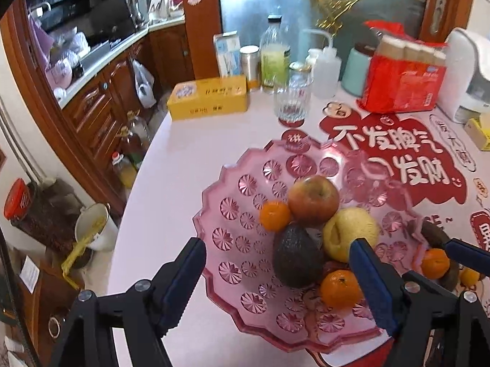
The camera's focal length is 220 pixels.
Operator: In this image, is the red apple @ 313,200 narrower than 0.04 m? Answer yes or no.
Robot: no
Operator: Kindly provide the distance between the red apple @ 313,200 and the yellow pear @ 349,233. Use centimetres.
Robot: The distance is about 6.1 cm.
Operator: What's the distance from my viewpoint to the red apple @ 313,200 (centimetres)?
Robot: It's about 26.8 cm away.
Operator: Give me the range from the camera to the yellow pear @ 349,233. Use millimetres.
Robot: That's 231 mm.
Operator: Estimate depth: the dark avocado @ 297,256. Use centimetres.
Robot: I'd say 22.8 cm.
